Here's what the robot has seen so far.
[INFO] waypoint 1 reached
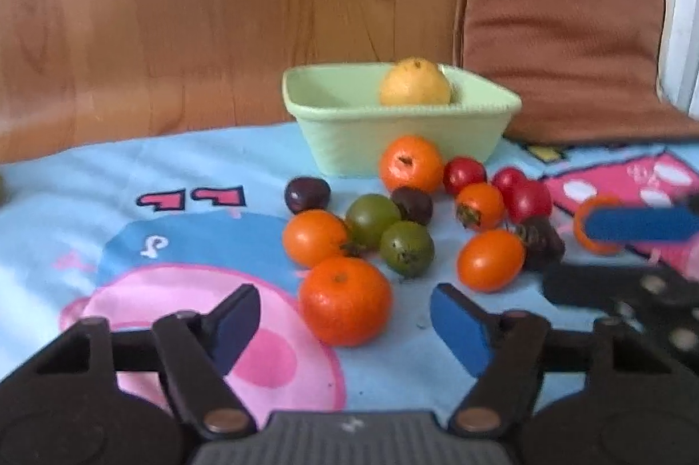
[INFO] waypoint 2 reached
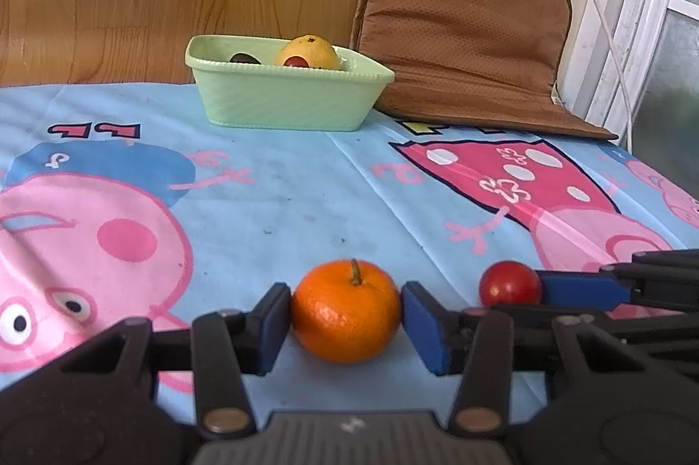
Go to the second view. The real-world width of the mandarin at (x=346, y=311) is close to 0.04 m.
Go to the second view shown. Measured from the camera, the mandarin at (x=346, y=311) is 0.14 m away.
